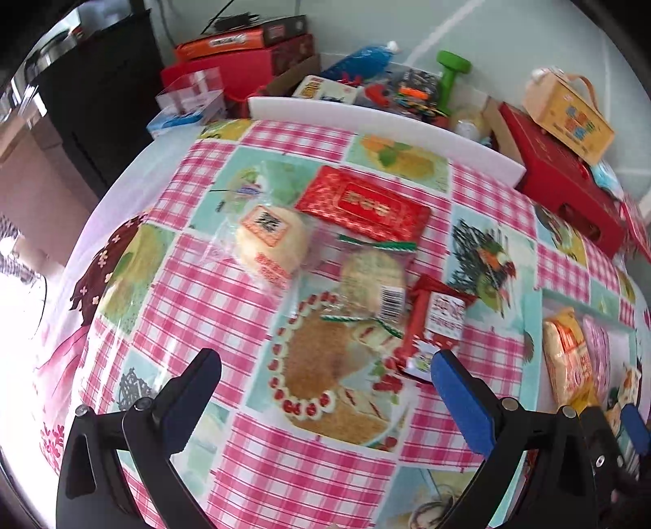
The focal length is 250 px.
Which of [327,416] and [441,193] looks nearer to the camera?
[327,416]

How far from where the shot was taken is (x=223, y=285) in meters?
0.20

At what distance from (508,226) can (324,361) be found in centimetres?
24.3

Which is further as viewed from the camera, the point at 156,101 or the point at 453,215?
the point at 156,101

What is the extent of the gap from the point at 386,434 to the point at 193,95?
21.04 inches

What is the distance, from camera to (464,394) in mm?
77

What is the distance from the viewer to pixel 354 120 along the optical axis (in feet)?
0.91

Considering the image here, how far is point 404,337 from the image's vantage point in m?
0.17

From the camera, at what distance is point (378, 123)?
0.890 ft

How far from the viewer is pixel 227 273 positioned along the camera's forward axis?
205 mm

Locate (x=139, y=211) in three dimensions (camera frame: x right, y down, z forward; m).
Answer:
(-0.223, -0.082, 0.235)

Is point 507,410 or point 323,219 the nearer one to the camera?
point 507,410

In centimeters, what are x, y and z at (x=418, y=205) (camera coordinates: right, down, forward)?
(8.8, -7.0, 21.7)

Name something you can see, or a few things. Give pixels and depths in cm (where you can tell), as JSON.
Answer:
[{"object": "flat red packet", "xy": [364, 204], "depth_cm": 21.8}, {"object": "orange label", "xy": [271, 240], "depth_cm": 16.9}, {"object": "dark red sachet", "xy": [438, 326], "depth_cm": 16.4}, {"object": "clear-wrapped pale cake", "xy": [372, 281]}]

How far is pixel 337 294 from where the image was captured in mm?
199

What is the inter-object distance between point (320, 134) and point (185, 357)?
0.27 metres

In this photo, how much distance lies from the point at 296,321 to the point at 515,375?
206mm

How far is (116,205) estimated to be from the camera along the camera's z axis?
0.24m
